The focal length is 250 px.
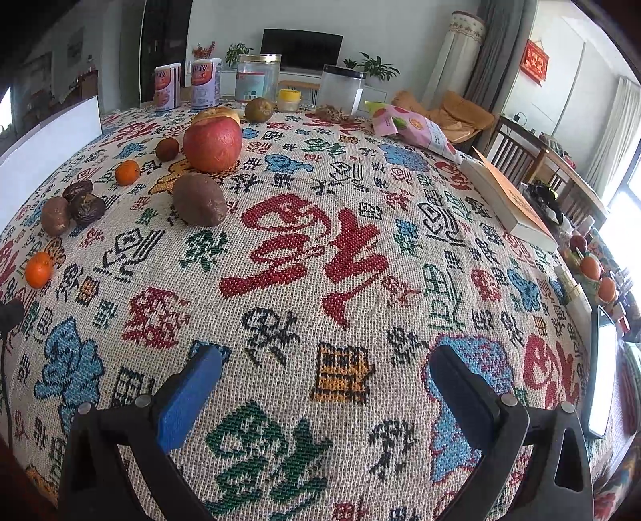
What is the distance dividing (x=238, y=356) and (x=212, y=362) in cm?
2.8

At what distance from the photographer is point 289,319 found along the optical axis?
14.4 centimetres

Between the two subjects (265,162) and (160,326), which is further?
(265,162)

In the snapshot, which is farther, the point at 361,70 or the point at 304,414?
the point at 361,70

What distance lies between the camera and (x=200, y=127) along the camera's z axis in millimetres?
193

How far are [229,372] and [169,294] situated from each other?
0.067 metres

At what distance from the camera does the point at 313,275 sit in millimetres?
169

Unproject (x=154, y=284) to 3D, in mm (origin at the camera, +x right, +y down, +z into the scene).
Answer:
(-114, 6, 138)

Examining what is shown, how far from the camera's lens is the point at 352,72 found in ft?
1.101

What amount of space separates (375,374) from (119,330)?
16.0 cm

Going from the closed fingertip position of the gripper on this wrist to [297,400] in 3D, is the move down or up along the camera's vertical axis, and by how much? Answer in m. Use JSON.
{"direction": "down", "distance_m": 0.028}

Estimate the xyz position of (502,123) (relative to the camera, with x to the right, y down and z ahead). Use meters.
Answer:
(1.587, -1.353, 1.437)

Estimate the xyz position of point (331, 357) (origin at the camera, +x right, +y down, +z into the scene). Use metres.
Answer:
(0.004, 0.046, 0.135)

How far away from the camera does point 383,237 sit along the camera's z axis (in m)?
0.210

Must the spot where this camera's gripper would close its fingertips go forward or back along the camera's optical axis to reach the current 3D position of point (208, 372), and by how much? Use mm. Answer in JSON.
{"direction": "back", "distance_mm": 38}

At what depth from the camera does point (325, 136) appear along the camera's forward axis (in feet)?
1.144

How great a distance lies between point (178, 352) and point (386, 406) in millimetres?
120

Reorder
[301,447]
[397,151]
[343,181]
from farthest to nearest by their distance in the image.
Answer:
[397,151]
[343,181]
[301,447]

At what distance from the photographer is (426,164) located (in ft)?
1.180

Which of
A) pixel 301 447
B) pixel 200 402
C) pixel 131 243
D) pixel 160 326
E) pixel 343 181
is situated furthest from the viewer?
pixel 343 181

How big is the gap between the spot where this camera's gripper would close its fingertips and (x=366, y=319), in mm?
37

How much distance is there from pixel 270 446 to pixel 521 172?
84.55 inches

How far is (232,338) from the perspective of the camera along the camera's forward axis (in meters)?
0.130

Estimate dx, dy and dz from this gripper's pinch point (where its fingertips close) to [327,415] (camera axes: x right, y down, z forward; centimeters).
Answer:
(0.0, 3.5, -1.7)

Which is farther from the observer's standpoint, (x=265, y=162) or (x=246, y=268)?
(x=265, y=162)

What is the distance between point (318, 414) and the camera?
11.2cm

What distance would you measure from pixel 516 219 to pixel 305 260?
306 millimetres
